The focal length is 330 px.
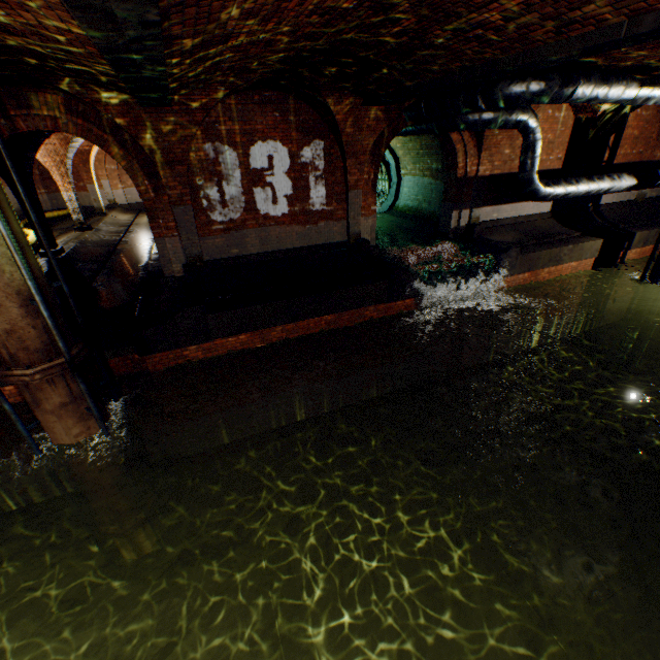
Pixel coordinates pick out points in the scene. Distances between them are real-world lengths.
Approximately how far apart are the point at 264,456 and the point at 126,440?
12.3 feet

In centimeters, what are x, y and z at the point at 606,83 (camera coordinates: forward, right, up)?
(678, 569, 507)

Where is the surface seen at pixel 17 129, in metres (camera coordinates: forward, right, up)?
(7.05, -6.69, 4.29)

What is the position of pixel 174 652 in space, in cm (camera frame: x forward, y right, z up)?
(666, -313, -651)

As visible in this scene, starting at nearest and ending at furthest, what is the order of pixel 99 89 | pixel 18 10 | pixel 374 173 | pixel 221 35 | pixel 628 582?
pixel 18 10 < pixel 221 35 < pixel 99 89 < pixel 628 582 < pixel 374 173

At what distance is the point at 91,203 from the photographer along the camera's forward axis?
2445 centimetres

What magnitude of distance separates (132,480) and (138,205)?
81.0 feet

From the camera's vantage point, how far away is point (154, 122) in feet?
23.6

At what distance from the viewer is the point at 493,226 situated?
13.0m

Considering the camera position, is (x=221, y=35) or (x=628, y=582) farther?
(x=628, y=582)

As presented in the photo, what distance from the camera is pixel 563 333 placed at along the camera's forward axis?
47.0 ft

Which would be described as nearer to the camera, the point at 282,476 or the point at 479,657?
the point at 479,657

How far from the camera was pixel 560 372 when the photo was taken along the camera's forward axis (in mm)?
13289

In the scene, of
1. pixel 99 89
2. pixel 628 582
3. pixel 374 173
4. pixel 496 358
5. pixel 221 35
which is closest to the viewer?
pixel 221 35

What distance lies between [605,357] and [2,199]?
18278mm

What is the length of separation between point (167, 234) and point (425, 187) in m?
10.7

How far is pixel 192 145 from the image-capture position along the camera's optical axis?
8.30 m

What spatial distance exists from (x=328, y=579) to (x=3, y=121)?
12256mm

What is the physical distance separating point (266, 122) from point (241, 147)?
3.06ft

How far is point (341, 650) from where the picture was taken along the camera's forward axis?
6570 mm

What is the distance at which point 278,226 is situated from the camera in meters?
9.98

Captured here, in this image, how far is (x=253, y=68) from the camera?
6.02 meters

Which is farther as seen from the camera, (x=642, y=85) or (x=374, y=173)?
(x=374, y=173)
